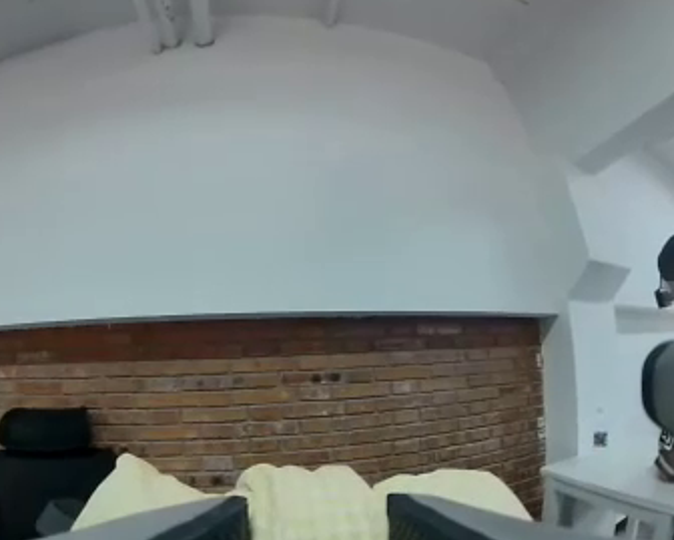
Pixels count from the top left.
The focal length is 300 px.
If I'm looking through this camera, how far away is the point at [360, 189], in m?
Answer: Maybe 1.218 meters.
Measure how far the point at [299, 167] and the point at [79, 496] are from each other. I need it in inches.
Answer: ~56.6 inches
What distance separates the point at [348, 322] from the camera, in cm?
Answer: Maybe 115.6 centimeters.
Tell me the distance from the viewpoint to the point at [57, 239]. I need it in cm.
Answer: Around 90.2 centimeters.
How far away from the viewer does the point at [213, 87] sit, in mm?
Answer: 1260 millimeters or so.
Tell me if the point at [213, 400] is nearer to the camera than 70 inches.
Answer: yes
